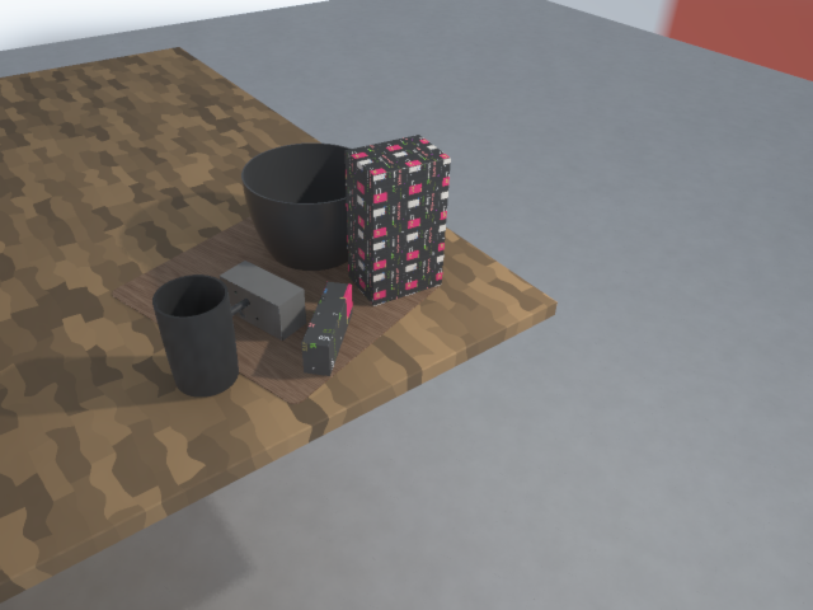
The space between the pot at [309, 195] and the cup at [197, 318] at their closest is 17.9 centimeters.
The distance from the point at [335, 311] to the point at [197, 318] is 19.0 centimeters.
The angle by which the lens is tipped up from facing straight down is 52°.
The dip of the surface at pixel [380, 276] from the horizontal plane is 90°.
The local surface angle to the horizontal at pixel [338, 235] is 80°.
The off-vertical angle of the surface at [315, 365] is 0°.
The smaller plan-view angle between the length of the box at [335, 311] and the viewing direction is 8°.
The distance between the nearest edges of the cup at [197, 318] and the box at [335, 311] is 7.9 centimeters.
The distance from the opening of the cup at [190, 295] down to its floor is 12.2 centimeters.
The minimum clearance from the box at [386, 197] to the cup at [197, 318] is 20.8 centimeters.
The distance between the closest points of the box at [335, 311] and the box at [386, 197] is 3.4 centimeters.
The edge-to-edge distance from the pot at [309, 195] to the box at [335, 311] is 8.0 centimeters.
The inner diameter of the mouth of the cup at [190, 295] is 7.7 centimeters.
